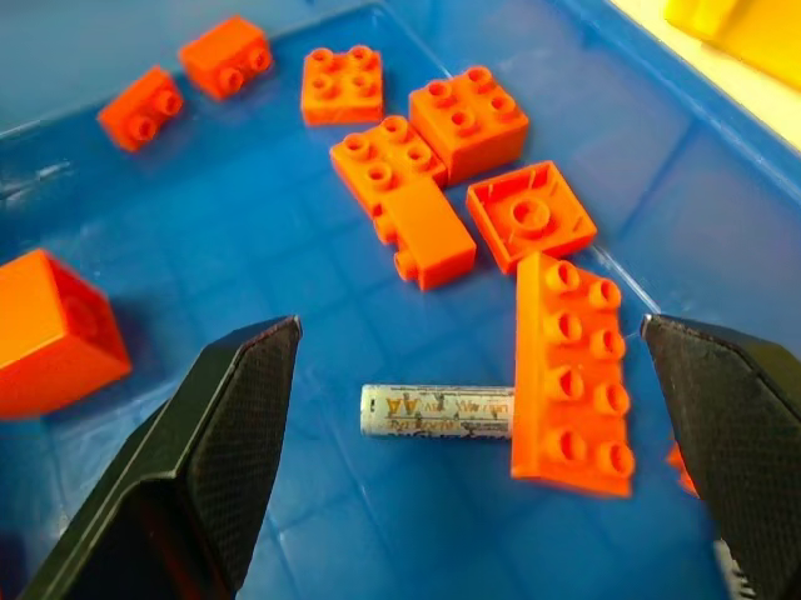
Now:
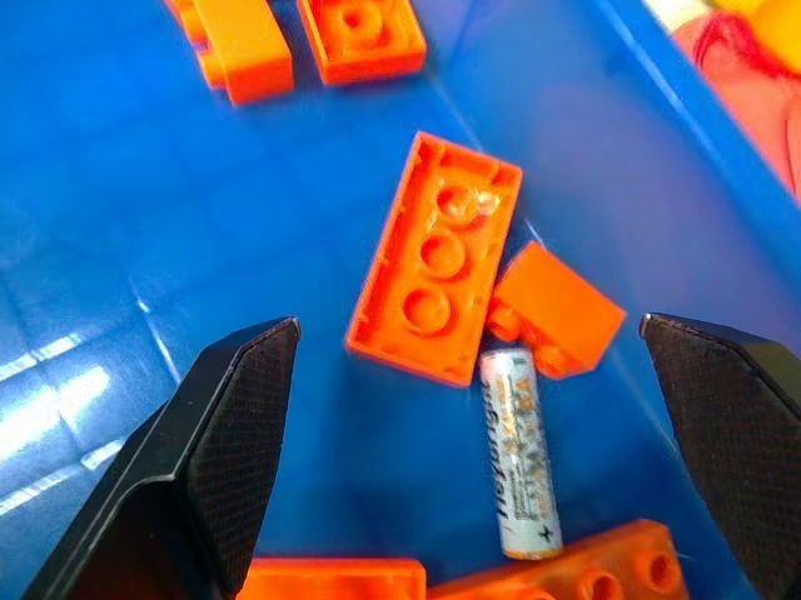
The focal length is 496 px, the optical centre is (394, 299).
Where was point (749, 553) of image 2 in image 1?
on the gripper
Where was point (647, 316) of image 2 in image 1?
on the gripper
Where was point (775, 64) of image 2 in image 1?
out of view
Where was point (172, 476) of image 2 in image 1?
on the gripper
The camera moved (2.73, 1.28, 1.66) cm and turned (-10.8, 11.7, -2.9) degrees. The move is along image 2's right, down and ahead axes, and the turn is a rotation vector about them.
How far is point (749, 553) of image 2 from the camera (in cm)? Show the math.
Match in image 1: it moves with the camera, so can't triangulate
Depth by eye ≈ 6.9 cm
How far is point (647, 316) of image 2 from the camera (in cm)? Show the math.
Match in image 1: it moves with the camera, so can't triangulate
Depth by eye ≈ 10.0 cm
